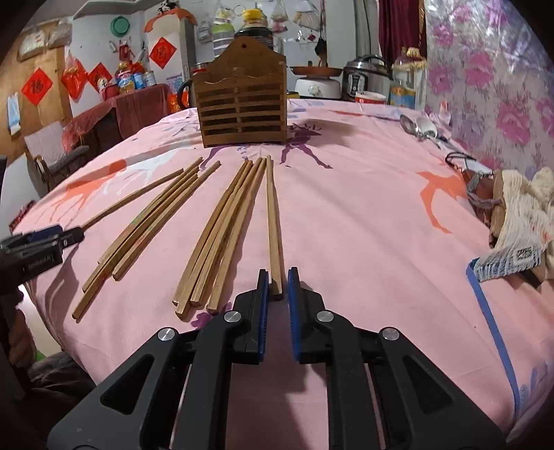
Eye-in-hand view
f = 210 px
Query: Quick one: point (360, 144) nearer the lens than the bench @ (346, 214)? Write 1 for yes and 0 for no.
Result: 0
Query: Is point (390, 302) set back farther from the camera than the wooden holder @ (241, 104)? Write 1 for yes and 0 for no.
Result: 0
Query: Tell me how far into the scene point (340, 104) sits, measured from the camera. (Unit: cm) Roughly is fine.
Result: 59 cm
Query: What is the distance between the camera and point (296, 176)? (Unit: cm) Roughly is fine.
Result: 23 cm
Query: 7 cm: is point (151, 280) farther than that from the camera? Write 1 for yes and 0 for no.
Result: 1
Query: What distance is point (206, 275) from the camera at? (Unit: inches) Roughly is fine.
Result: 5 in
